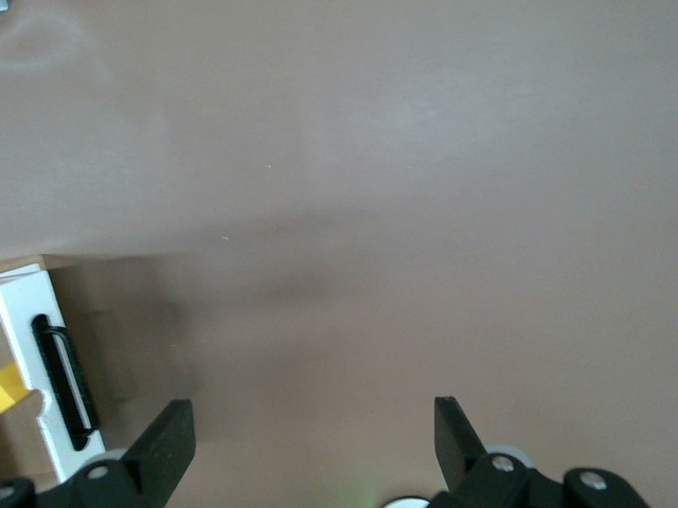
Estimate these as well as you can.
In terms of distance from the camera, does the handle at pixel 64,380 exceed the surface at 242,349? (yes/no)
no
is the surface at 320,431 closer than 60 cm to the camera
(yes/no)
no
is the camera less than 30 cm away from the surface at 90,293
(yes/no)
no
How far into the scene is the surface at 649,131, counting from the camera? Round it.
58 cm
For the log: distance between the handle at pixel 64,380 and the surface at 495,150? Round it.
69 cm
